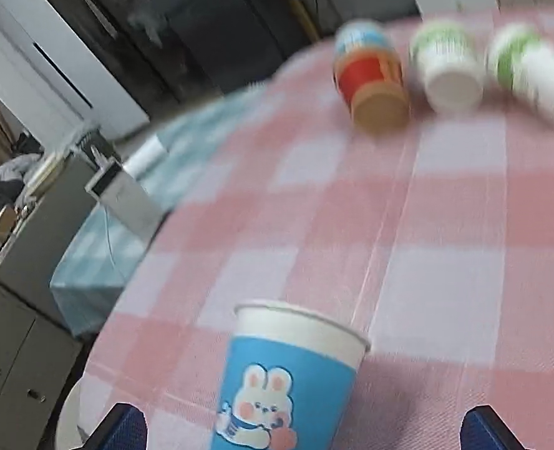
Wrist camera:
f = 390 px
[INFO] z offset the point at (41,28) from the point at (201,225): 1.81 m
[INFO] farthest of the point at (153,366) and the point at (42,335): the point at (42,335)
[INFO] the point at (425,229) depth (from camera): 0.25 m
